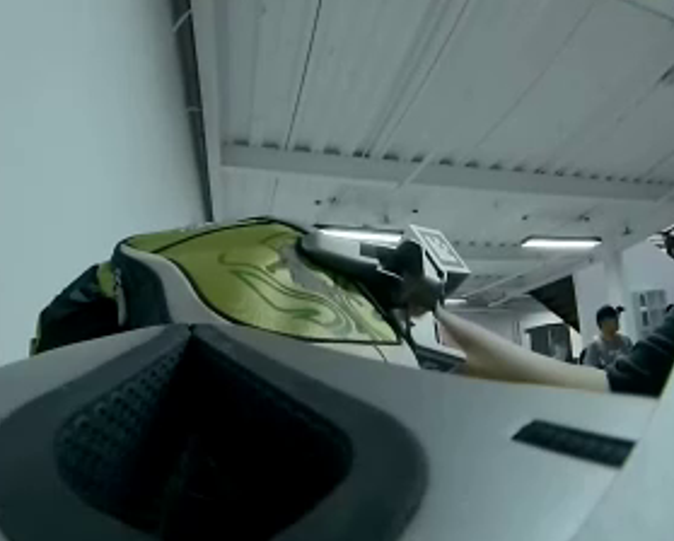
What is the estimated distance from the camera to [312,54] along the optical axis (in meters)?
1.750

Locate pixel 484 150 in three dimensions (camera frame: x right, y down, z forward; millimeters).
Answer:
(1180, -848, 2861)

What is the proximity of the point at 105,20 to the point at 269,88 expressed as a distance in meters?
1.362

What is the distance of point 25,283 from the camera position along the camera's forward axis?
0.607 meters

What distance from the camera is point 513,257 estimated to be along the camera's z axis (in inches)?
186.59

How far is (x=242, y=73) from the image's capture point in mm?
1838

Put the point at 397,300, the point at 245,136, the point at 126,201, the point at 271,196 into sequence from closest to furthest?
the point at 397,300 < the point at 126,201 < the point at 245,136 < the point at 271,196

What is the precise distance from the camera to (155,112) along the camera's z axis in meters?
1.343

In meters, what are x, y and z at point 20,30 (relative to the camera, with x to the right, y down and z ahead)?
(-0.552, -0.413, 0.386)

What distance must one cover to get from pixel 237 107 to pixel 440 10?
52.68 inches

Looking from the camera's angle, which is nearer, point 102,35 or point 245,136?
point 102,35

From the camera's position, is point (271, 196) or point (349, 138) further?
point (271, 196)

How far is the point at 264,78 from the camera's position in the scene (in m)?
1.900

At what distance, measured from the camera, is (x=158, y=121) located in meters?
1.411

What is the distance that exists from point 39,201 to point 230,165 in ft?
6.614

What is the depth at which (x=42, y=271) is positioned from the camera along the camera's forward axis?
670 mm

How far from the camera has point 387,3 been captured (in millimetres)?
1465

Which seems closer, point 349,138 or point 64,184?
point 64,184

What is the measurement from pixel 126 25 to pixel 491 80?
80.99 inches

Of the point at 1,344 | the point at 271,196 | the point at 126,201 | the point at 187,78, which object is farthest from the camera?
the point at 271,196

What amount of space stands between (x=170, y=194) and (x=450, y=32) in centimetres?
172.4

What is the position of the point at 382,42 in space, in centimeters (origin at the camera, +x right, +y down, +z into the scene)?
(31.1, -112.9, 170.9)

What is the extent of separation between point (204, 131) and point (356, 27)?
3.665 ft
